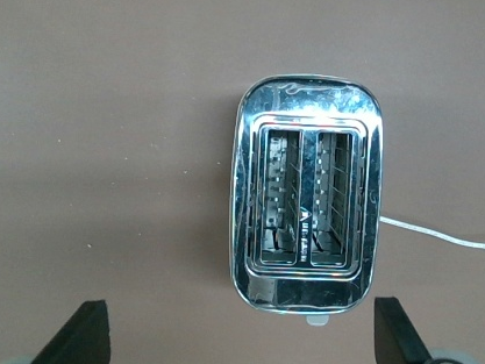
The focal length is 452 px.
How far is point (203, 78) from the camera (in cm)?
63.7
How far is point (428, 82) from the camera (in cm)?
64.6
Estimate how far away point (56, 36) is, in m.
0.627
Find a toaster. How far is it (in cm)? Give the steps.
Pixel: (309, 193)
Edge pixels: (300, 313), (310, 76)
Size in the image = sqrt((310 - 300)^2 + (313 - 76)^2) = 237 px
Actual size ≈ 24.7 cm
Distance from the camera = focal length * actual size / size in the image = 452 * 24.7 / 237 = 47.1 cm
